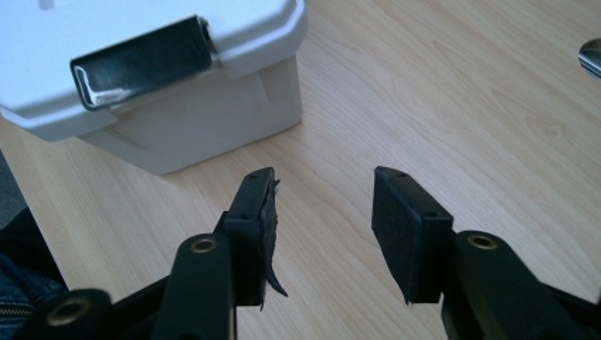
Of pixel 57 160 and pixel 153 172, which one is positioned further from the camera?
pixel 57 160

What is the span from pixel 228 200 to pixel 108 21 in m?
0.161

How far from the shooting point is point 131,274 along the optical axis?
26.7 centimetres

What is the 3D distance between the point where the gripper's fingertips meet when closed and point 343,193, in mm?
162

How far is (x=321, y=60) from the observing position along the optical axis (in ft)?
1.042

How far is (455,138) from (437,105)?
0.118 feet

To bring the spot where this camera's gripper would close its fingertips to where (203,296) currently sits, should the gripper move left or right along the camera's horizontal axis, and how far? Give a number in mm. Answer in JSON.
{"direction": "left", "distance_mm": 26}

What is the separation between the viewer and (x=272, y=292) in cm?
25.1

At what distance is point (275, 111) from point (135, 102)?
0.107 meters

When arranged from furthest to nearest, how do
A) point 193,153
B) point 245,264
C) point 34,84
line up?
point 193,153, point 34,84, point 245,264

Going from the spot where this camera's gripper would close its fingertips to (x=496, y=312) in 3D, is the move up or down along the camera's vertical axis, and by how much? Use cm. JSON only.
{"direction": "down", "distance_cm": 1.7}

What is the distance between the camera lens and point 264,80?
0.204 metres

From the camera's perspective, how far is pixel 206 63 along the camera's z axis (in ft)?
0.504

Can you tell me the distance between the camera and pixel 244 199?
0.274 feet

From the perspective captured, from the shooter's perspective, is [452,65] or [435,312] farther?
[452,65]

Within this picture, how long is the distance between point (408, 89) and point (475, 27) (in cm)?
10.1

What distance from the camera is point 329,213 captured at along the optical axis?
267mm

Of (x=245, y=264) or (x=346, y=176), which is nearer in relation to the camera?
(x=245, y=264)

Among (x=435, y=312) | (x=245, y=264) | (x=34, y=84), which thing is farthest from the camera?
(x=435, y=312)

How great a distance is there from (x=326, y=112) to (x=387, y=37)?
0.351 feet

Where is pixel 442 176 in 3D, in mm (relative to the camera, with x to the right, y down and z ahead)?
(124, 6, 267)

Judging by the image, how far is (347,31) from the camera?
0.326 metres

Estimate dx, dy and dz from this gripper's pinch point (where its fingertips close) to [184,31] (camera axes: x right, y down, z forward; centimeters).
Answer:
(-6.5, -7.4, 3.9)

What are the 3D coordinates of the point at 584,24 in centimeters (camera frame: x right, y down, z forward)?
(27.8, -14.2, 30.0)

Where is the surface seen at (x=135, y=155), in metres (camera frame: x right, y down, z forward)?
(-0.127, -0.011, 0.237)

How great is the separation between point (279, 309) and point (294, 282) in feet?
0.077

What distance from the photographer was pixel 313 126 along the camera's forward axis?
295mm
